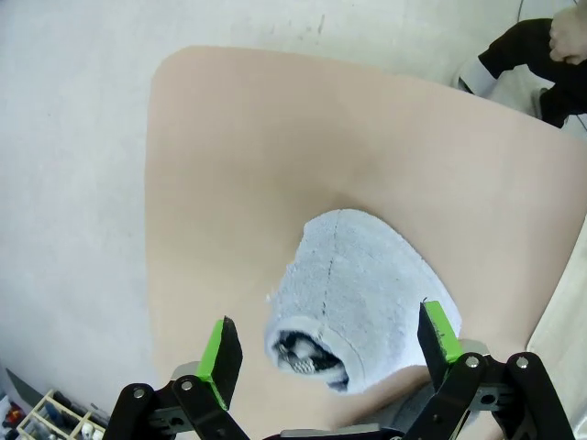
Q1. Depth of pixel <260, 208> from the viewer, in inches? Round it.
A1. 12

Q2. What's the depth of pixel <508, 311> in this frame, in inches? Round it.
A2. 12

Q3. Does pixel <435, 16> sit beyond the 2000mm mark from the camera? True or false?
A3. False.

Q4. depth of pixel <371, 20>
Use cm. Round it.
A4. 97

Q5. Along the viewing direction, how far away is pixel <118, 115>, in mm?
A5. 1220

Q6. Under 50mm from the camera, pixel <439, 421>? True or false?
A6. False.

